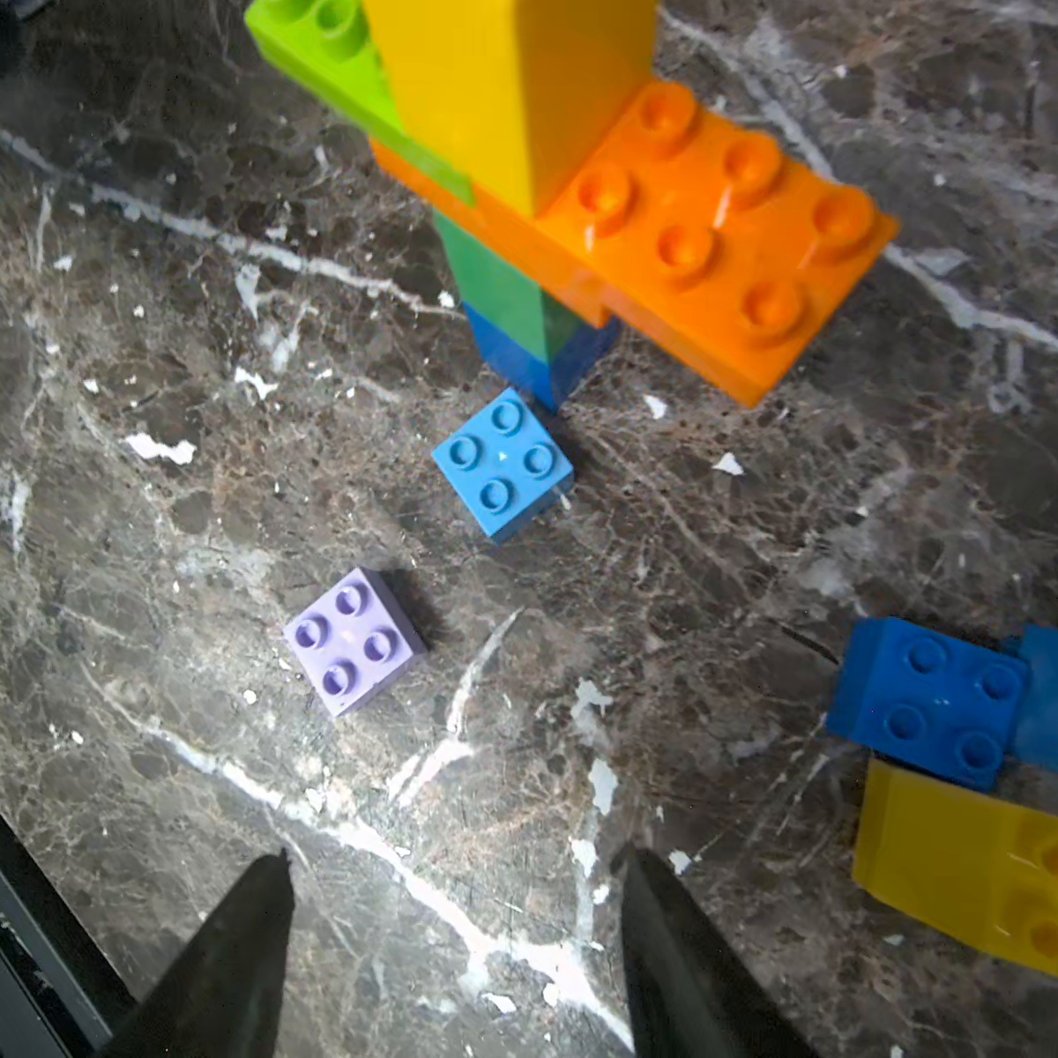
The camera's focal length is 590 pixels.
If one arm comes in from the left edge of the photo and another from the right, which arm is nearer to the pale lilac brick seen at (x=356, y=644), left or right?
=> left
From the camera's view, which side of the pale lilac brick seen at (x=356, y=644) faces away from the large yellow plastic brick seen at (x=973, y=861), left or right, so a sideways reach there won't hit the large yellow plastic brick seen at (x=973, y=861)?
=> left
